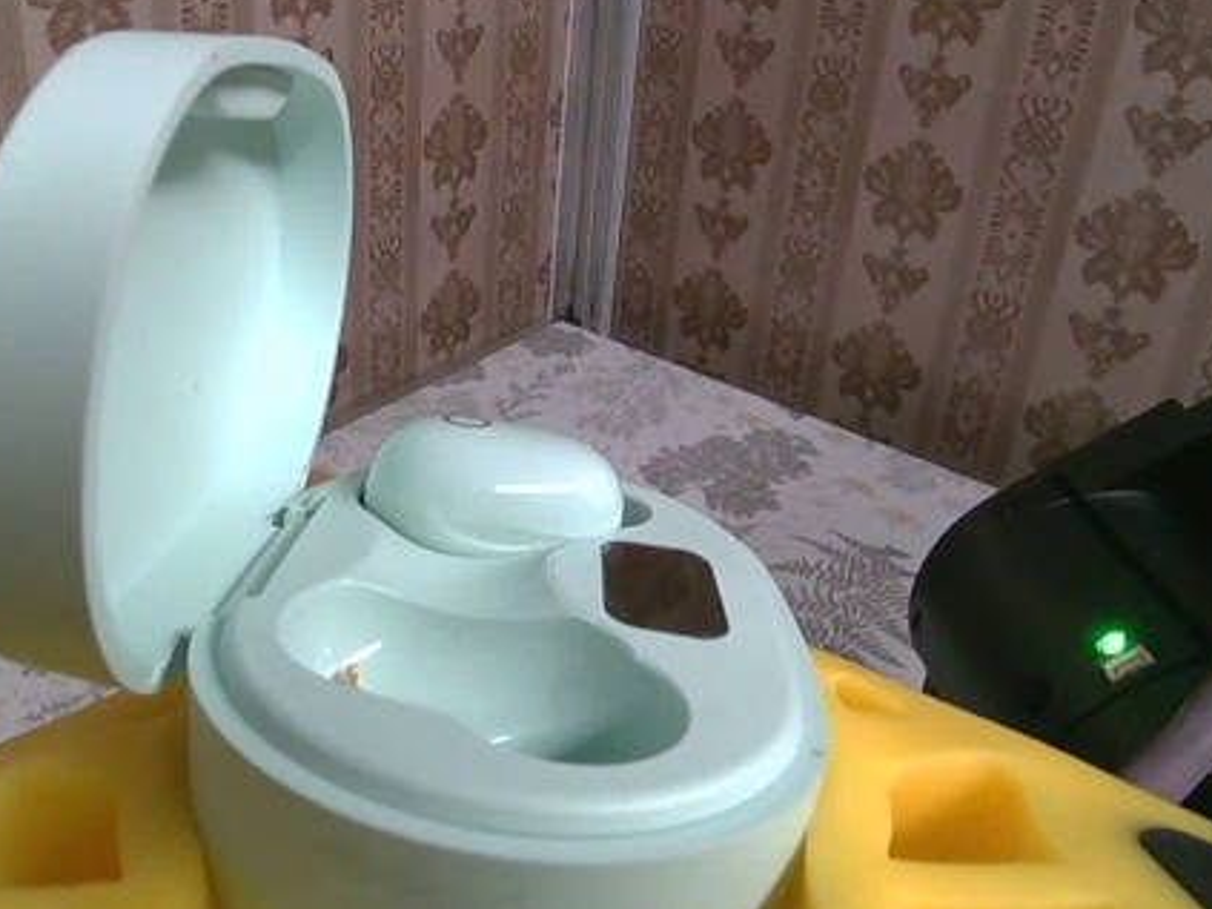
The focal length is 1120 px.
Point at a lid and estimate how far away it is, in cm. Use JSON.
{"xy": [222, 305], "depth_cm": 9.3}
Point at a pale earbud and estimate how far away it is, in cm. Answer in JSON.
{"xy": [468, 488], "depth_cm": 8.5}
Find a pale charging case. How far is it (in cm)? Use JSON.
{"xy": [488, 769], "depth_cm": 5.4}
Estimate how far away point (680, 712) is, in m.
0.063
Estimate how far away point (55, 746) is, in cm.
7.0
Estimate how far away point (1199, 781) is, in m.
0.148
